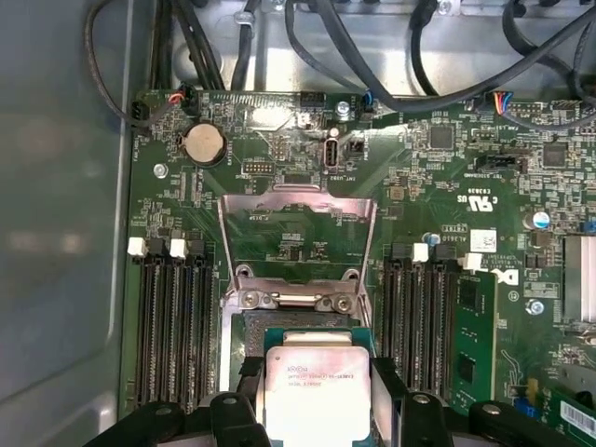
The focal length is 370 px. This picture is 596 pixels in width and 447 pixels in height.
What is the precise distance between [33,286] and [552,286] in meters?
0.232

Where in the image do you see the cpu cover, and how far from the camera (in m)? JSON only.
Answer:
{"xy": [298, 200], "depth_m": 0.189}

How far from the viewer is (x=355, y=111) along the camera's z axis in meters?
0.193

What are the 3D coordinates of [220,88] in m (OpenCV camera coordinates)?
(-0.042, -0.078, 0.207)

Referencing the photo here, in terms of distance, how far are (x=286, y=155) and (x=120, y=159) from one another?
0.085m

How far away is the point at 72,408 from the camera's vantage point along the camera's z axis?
0.157 m

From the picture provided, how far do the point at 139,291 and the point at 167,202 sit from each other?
4.8 centimetres

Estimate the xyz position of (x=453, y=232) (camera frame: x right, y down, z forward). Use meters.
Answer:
(0.081, 0.002, 0.189)

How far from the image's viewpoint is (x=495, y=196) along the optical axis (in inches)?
7.44

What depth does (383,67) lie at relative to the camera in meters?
0.208

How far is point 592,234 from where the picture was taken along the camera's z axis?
0.599 ft

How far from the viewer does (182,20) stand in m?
0.206

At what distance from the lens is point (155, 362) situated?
189 millimetres

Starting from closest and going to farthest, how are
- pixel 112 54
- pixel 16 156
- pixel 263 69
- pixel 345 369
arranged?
pixel 16 156 < pixel 345 369 < pixel 112 54 < pixel 263 69

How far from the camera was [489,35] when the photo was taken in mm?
207

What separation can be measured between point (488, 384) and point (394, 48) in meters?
0.177

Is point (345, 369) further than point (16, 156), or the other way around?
point (345, 369)

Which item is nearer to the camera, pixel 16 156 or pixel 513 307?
pixel 16 156
